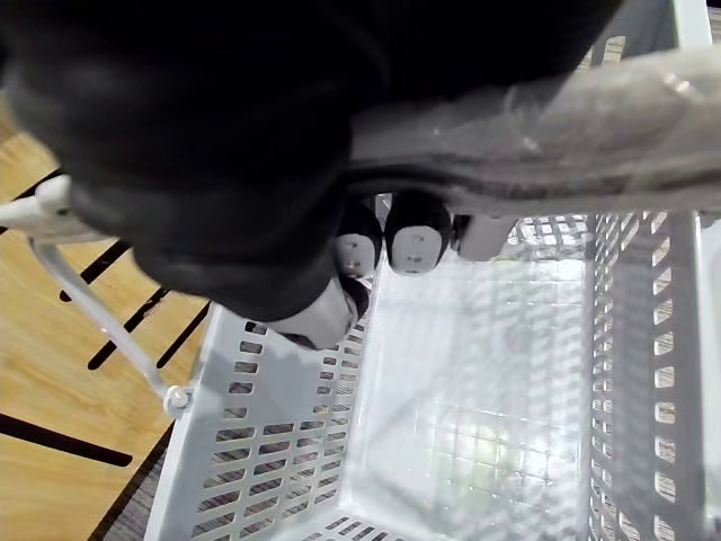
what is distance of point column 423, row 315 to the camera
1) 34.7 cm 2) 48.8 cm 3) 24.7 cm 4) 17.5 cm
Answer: 1)
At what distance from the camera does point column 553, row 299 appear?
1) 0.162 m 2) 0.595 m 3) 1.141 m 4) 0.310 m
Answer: 4)
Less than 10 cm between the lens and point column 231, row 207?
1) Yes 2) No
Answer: 1)
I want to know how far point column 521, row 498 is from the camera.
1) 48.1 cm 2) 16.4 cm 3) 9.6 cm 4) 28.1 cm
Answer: 4)
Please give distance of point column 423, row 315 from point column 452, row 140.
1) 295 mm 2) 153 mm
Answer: 1)
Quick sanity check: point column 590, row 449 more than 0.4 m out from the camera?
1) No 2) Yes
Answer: 1)
